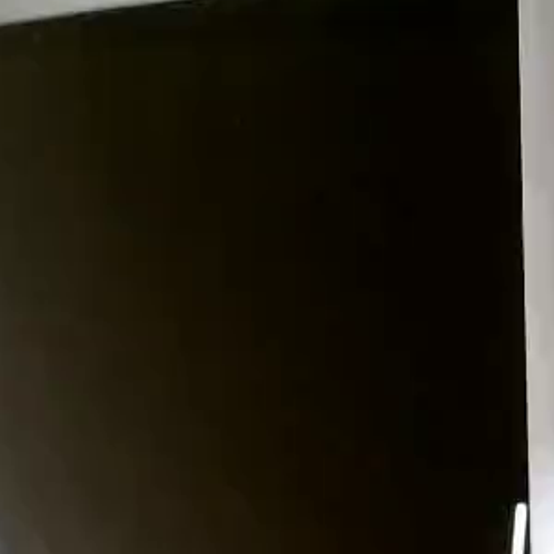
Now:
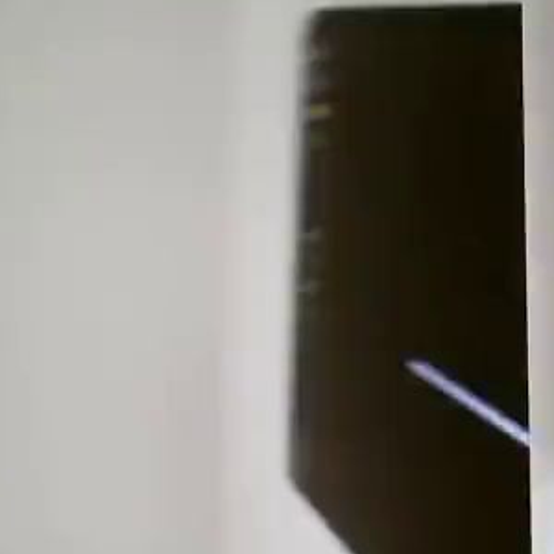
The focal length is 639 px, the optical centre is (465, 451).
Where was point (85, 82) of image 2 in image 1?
out of view
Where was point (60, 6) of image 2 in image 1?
out of view
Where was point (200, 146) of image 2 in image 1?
out of view
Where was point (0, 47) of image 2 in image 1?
out of view
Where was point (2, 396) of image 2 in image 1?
out of view
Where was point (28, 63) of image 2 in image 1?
out of view
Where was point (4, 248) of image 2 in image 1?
out of view
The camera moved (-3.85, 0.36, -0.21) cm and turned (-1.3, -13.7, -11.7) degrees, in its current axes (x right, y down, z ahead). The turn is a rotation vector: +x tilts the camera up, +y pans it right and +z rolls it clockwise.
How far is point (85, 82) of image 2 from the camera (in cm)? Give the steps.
Match in image 1: out of view, so can't triangulate
Depth: about 35.3 cm
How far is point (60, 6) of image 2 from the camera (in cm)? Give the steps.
Match in image 1: out of view, so can't triangulate
Depth: about 33.2 cm
